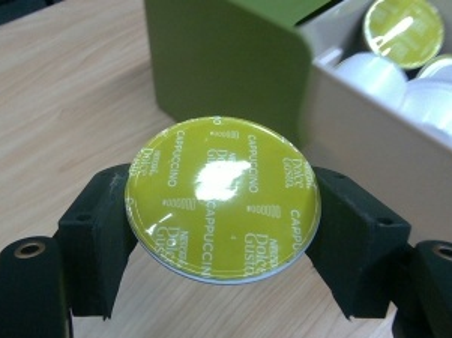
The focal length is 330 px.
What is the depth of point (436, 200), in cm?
15.0
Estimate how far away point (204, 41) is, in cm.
20.3
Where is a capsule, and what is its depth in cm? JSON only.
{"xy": [222, 197], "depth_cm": 9.2}
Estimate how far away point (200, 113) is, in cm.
25.6
